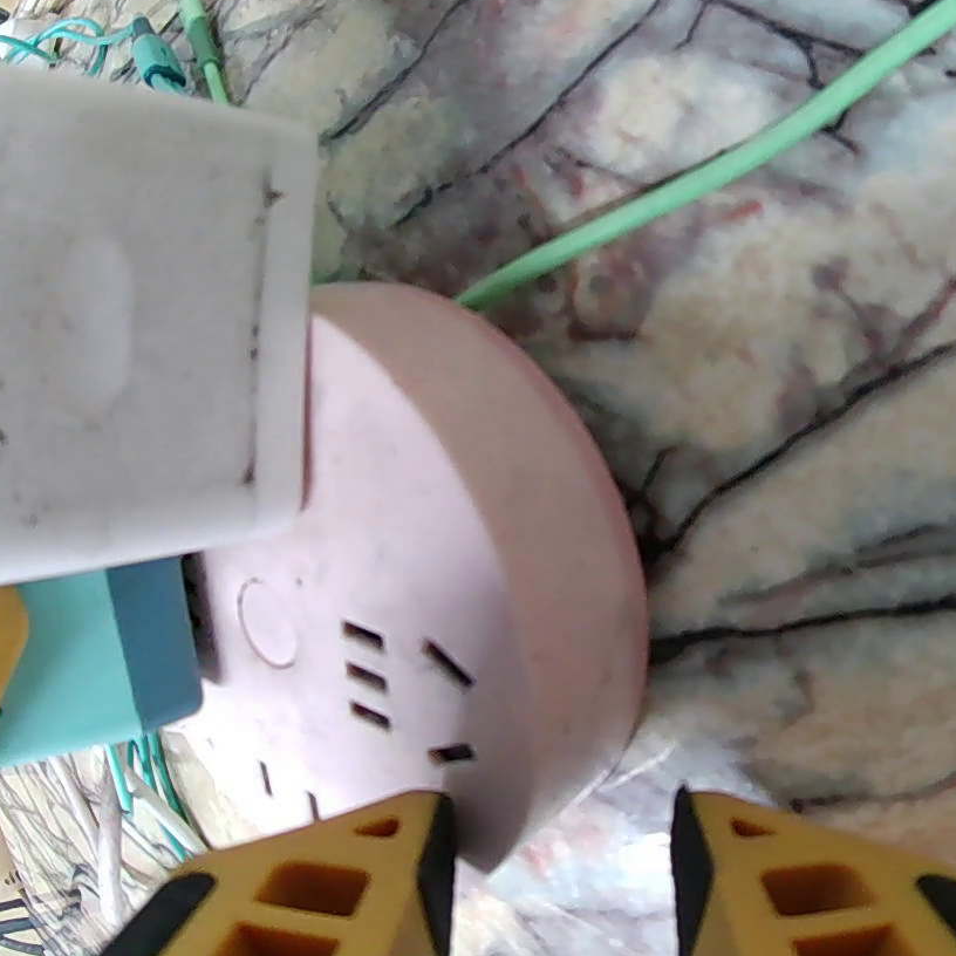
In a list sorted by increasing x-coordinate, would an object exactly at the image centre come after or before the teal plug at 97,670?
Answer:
after
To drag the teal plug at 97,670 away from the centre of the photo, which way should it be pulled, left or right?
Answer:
left
